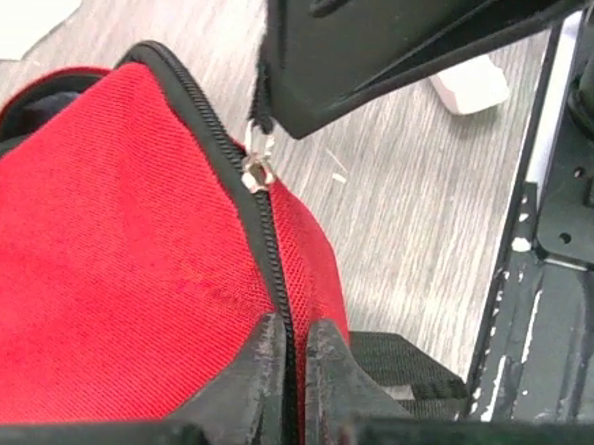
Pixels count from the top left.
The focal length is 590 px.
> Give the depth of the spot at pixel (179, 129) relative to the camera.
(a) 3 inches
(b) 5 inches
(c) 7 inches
c
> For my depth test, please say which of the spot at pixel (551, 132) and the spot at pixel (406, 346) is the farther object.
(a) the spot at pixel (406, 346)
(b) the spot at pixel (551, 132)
b
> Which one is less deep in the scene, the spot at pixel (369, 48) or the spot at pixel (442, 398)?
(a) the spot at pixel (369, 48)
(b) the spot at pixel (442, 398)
a
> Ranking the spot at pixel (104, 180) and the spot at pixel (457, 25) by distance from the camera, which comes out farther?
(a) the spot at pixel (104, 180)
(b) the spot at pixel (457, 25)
a
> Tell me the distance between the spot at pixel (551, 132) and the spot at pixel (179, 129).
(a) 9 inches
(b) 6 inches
a
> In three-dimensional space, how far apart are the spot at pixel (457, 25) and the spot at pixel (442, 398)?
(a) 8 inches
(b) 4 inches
a
